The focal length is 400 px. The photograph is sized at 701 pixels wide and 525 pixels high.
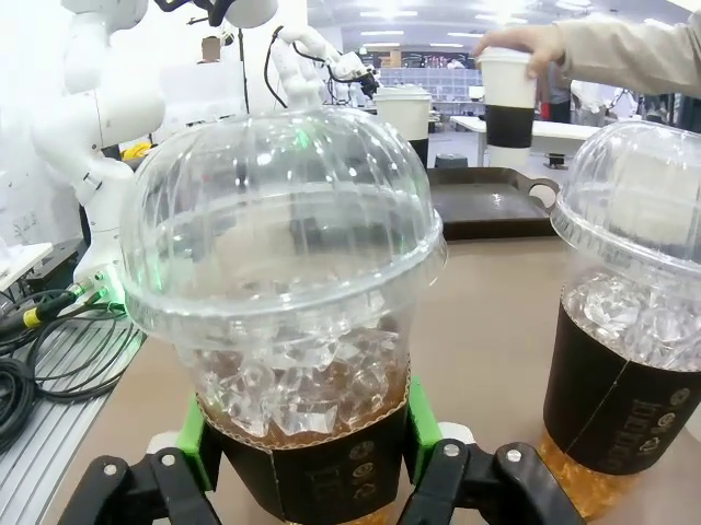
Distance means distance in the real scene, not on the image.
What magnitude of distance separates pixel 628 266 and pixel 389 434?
0.080 meters

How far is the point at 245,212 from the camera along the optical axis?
76mm

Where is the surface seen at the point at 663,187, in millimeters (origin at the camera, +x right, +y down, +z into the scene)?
(86, -23, 83)

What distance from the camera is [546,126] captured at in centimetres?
181.0

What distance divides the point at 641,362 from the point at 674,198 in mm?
50

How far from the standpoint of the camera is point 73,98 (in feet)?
1.602

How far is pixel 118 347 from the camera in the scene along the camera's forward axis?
53.7cm

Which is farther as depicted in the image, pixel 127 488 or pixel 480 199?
pixel 480 199

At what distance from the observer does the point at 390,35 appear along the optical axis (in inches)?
194.41

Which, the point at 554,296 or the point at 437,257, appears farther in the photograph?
the point at 554,296

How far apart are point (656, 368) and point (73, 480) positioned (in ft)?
0.968

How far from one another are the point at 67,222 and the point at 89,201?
2.602 metres

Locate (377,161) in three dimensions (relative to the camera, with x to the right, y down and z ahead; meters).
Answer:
(0.006, -0.024, 0.082)

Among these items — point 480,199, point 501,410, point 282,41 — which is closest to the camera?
point 501,410

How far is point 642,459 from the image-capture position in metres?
0.112

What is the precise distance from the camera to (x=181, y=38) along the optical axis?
2716mm

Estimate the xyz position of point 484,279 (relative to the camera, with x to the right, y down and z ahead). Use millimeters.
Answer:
(132, 7, 378)

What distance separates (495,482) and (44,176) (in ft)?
10.511

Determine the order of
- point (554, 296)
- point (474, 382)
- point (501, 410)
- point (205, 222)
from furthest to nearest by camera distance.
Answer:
1. point (554, 296)
2. point (474, 382)
3. point (501, 410)
4. point (205, 222)

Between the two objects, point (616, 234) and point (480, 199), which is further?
point (480, 199)

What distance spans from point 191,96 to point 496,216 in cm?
196.9

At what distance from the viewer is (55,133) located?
47.6 cm

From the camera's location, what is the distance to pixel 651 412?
0.100 metres
